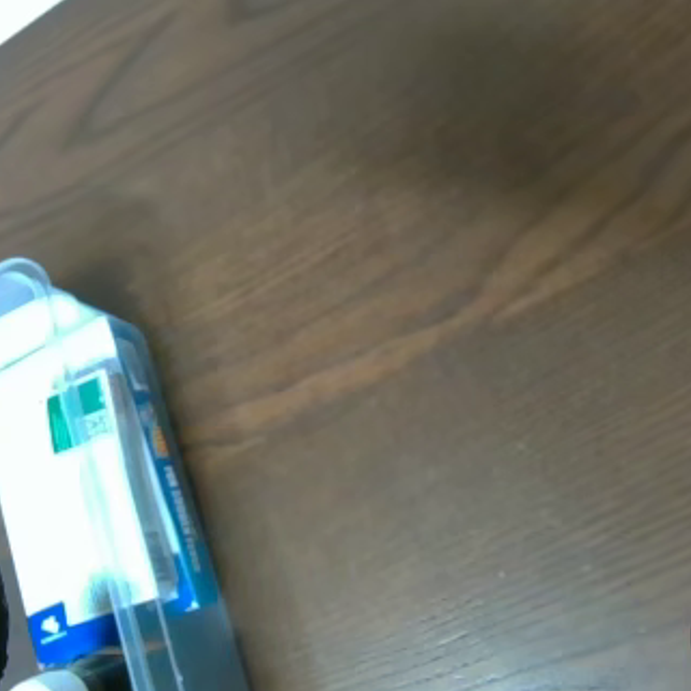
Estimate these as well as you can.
What's the forward offset of the container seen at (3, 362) from the fingertips along the tool axis? No need to be exact. Answer: Approximately 298 mm.
The gripper needs to line up with the container; what side-to-side move does that take? No need to be exact. Answer: Should be 205 mm left.
